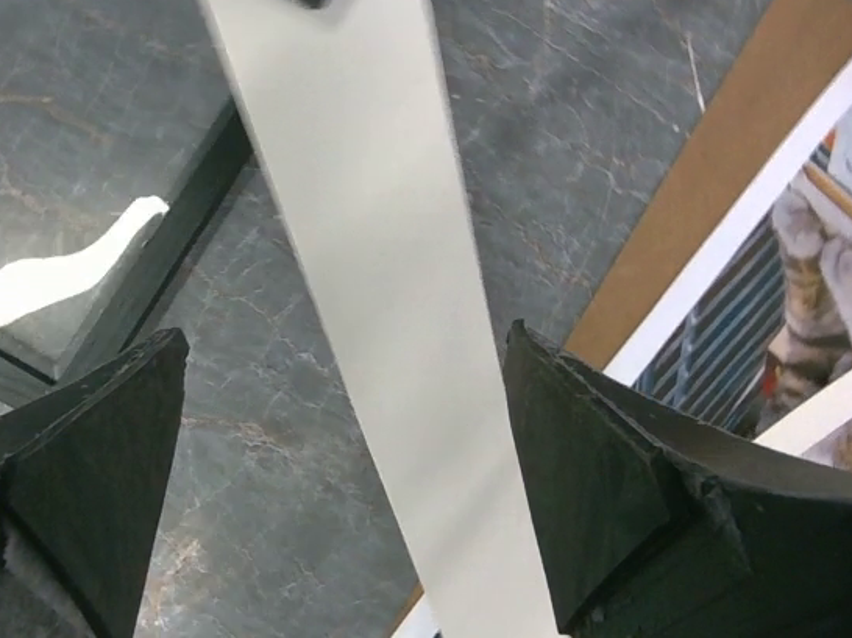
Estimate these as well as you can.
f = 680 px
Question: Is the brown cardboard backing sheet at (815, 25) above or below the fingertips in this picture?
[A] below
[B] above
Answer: B

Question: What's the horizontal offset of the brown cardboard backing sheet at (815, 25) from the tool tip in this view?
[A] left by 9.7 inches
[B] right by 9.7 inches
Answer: B

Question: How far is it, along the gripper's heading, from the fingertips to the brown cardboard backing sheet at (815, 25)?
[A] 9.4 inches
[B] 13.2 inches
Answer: A

